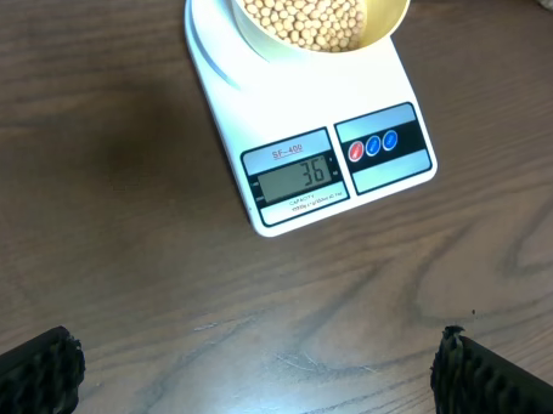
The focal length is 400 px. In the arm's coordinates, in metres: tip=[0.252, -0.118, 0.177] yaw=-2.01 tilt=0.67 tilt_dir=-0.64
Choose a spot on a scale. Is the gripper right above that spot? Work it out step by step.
Scale: at (235, 102)
Going straight down, the gripper lands at: (218, 318)
Error right in the picture ≈ 0.005 m
Error up in the picture ≈ 0.148 m
Picture right, in the arm's axes = (cos(yaw), sin(yaw)) = (cos(-2.01), sin(-2.01)) = (-0.425, -0.905)
Picture up, in the arm's axes = (-sin(yaw), cos(yaw)) = (0.905, -0.425)
Move = error right × picture right + error up × picture up = 0.005 × (-0.425, -0.905) + 0.148 × (0.905, -0.425) = (0.132, -0.067) m
Target = tip + move = (0.252, -0.118) + (0.132, -0.067) = (0.384, -0.185) m
Length of the move = √(0.132² + (-0.067)²) = 0.148 m
Lined up (within 0.02 m)? 0.148 ≥ 0.02, so no
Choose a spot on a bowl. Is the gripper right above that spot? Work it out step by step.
Bowl: at (391, 27)
Going straight down, the gripper lands at: (218, 318)
Error right in the picture ≈ 0.092 m
Error up in the picture ≈ 0.174 m
Picture right, in the arm's axes = (cos(yaw), sin(yaw)) = (cos(-2.01), sin(-2.01)) = (-0.425, -0.905)
Picture up, in the arm's axes = (-sin(yaw), cos(yaw)) = (0.905, -0.425)
Move = error right × picture right + error up × picture up = 0.092 × (-0.425, -0.905) + 0.174 × (0.905, -0.425) = (0.118, -0.157) m
Target = tip + move = (0.252, -0.118) + (0.118, -0.157) = (0.370, -0.275) m
Length of the move = √(0.118² + (-0.157)²) = 0.196 m
Lined up (within 0.02 m)? 0.196 ≥ 0.02, so no
